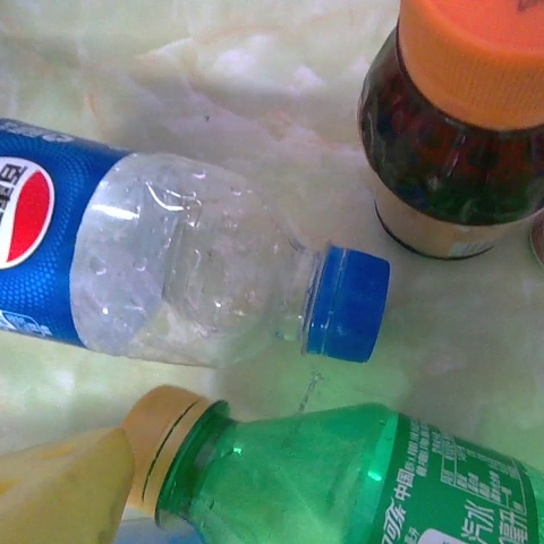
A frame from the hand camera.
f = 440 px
Q1. Would pushing the green bottle at (366, 482) away from the brown orange-capped vial at (491, 125) send it rightward in this image?
A1. no

Q2. Using the usual image convention with the origin at the top-left corner, which has a greater row index: the Pepsi bottle at (139, 266) or the green bottle at (366, 482)?
A2. the green bottle

Q3. Would light from a torch held at the Pepsi bottle at (139, 266) have to travel right or left across the picture to reach the green bottle at (366, 482)?
A3. right

Q4. If an ultrasonic sensor beside the lens pinged both, which echo would return first: the brown orange-capped vial at (491, 125) or the green bottle at (366, 482)?
A4. the brown orange-capped vial

Q5. Looking at a see-through print of this image from behind, is the brown orange-capped vial at (491, 125) to the right or left of the Pepsi bottle at (139, 266)?
A5. left

Q6. Flicking between left and right images of a stereo camera here, which would appear to jump more: the green bottle at (366, 482) or the brown orange-capped vial at (491, 125)?
A6. the brown orange-capped vial

